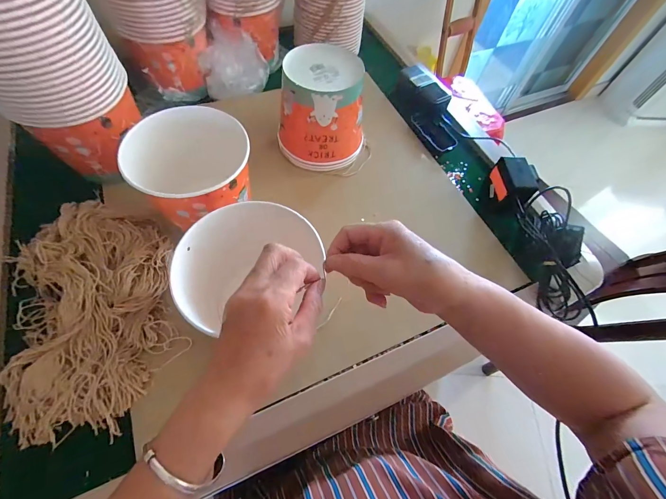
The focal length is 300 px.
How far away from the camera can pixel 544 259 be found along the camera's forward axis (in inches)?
19.09

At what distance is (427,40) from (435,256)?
3.900 feet

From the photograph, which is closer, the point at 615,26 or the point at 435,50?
the point at 435,50

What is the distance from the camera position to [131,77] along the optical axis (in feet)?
1.897

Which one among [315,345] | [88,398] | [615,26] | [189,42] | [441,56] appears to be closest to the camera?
[88,398]

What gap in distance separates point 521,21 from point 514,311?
1.725m

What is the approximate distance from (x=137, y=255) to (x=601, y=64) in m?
2.854

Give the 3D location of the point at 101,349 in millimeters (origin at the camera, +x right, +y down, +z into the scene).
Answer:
(-279, 120, 364)

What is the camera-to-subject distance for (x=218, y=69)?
0.615 m

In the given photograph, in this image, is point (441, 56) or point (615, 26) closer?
point (441, 56)

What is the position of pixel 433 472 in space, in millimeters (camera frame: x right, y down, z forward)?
(116, 257, 349)

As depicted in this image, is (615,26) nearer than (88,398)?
No

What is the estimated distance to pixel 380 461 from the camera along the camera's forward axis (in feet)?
1.210

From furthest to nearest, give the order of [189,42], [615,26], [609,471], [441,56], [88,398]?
[615,26], [441,56], [189,42], [88,398], [609,471]

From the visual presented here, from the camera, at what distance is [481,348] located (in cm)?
30.1

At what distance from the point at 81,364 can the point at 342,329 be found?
338mm

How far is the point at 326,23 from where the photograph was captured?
67.4cm

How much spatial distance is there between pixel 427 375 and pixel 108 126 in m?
0.571

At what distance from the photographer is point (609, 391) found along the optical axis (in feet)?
0.912

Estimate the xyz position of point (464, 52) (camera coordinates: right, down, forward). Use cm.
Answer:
(49.0, -73.1, 112.4)

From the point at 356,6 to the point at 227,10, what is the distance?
29.3cm

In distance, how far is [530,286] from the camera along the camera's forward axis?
47.6cm

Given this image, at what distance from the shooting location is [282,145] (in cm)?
57.1
